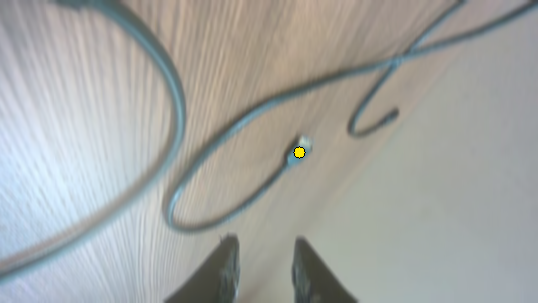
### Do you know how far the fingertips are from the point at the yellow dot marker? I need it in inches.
5.1 inches

